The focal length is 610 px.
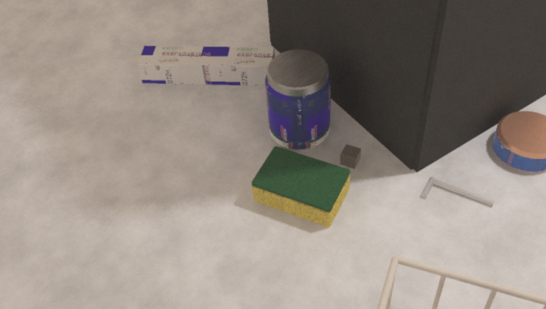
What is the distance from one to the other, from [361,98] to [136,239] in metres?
0.350

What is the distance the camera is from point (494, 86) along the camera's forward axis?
0.777 m

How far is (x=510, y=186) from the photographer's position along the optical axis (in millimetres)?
778

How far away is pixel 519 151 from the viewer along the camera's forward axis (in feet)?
2.534

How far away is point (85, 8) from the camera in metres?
1.104

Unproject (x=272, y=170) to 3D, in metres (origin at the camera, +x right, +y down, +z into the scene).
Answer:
(-0.001, 0.020, 0.770)

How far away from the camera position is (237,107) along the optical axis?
0.905m

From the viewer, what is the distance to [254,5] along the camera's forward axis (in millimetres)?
1079

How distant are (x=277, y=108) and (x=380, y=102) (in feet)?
0.439

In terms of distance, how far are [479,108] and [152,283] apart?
466 mm

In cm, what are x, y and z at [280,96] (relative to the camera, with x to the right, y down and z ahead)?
(1.0, -7.3, 77.3)

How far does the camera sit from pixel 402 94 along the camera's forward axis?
742 mm

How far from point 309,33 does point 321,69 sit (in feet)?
0.382

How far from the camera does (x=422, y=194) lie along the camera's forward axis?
772 millimetres

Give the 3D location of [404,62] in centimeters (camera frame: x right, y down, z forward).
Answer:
(15.3, -10.6, 70.8)

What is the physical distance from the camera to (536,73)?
82.5 centimetres

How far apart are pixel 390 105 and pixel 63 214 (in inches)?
17.49
